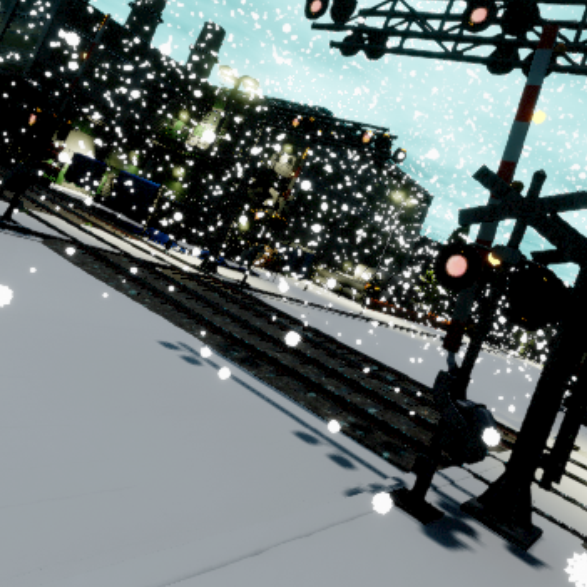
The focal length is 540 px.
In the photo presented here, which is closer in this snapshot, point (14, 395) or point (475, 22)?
point (14, 395)

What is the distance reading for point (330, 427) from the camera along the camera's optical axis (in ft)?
25.2

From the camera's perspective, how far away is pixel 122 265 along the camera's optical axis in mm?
19776

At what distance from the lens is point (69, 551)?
16.5 ft

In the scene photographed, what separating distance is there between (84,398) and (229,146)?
1866 inches

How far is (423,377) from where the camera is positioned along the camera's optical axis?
2198cm

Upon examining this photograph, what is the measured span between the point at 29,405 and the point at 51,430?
65 cm

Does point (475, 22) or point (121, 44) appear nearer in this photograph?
point (475, 22)

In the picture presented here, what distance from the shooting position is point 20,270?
1405cm

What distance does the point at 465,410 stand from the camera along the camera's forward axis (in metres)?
7.27

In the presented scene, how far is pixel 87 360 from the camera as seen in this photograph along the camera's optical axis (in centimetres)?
962

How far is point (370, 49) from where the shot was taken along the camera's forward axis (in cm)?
1196

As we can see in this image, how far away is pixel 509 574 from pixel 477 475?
11.3 feet

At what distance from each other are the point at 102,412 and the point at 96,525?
2602 millimetres

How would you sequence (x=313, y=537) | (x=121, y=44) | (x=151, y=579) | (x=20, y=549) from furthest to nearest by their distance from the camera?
1. (x=121, y=44)
2. (x=313, y=537)
3. (x=20, y=549)
4. (x=151, y=579)

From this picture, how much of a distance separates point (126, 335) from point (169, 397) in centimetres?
306

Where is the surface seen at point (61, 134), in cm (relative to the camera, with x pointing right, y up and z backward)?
(-752, 532, -1821)

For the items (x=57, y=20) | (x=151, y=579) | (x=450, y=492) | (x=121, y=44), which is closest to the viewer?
(x=151, y=579)

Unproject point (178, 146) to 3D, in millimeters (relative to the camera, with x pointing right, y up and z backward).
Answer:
(-11639, 15413, -55715)

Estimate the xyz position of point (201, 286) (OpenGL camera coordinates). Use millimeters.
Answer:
(-3525, 392, -22030)

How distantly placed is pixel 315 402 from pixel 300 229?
3843cm

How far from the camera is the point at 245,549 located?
535 centimetres

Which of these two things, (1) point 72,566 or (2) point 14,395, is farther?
(2) point 14,395
